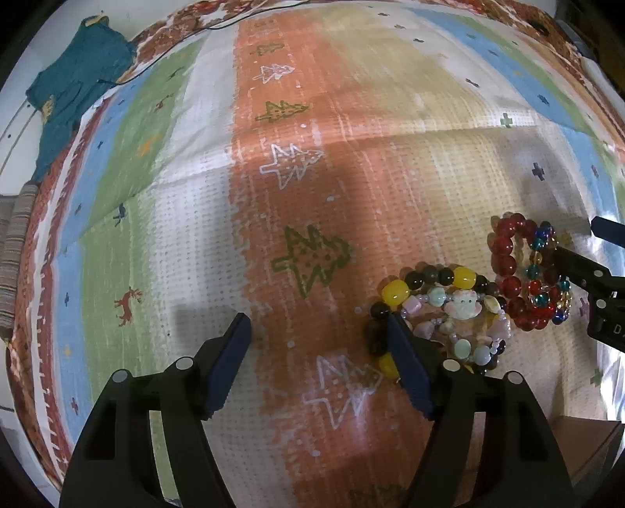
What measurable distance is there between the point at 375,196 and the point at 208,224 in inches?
3.95

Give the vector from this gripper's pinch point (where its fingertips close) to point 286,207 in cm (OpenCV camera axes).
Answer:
(-1.7, -6.3, 0.2)

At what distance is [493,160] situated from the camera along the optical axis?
0.415ft

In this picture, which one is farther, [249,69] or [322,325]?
[249,69]

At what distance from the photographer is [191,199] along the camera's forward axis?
0.14 meters

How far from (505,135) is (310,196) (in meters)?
0.17

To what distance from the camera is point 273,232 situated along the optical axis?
12.9 cm

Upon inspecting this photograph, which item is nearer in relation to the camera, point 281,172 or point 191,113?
point 281,172

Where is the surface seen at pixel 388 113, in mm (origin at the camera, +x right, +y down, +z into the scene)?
(53, -106, 148)

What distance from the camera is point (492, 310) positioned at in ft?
0.33

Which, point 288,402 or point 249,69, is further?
point 249,69

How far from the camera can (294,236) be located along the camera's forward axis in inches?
5.00

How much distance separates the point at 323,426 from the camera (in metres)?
0.10

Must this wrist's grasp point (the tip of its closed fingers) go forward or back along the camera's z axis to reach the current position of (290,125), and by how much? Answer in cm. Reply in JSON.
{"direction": "forward", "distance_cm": 2.3}

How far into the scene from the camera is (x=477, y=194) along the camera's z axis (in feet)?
0.40

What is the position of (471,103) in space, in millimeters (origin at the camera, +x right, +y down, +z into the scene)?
(134, -133, 144)

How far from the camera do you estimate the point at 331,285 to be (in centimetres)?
11.7

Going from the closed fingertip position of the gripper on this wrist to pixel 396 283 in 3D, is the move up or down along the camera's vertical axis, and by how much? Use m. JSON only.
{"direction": "up", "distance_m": 0.022}

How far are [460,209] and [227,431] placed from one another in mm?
182

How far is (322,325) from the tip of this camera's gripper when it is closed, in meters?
0.02

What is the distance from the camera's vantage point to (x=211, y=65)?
21.0cm

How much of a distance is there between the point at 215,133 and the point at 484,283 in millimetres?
214

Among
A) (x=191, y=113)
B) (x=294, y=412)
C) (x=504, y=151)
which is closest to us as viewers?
(x=294, y=412)

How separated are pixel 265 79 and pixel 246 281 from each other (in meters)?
0.19

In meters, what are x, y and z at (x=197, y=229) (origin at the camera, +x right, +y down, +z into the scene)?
(-0.074, -0.018, 0.135)

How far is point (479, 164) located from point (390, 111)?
75 millimetres

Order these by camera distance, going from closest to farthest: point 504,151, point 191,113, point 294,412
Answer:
point 294,412
point 504,151
point 191,113
